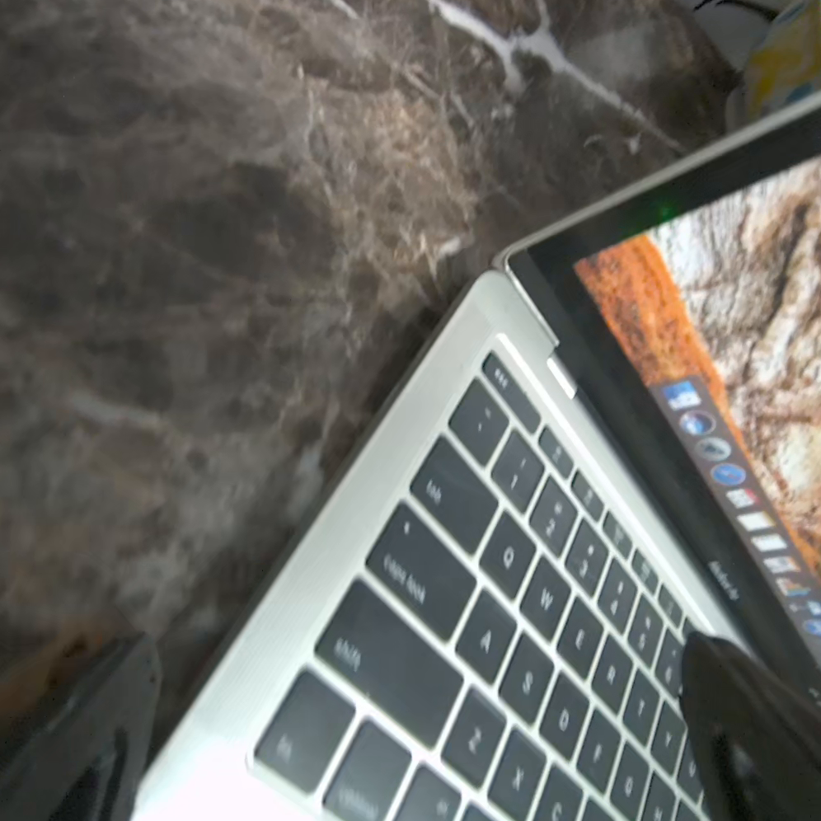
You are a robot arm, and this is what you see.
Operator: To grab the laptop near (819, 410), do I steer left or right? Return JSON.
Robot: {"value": "right"}
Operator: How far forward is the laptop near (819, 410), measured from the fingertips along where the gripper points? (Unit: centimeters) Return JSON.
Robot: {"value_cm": 6.3}
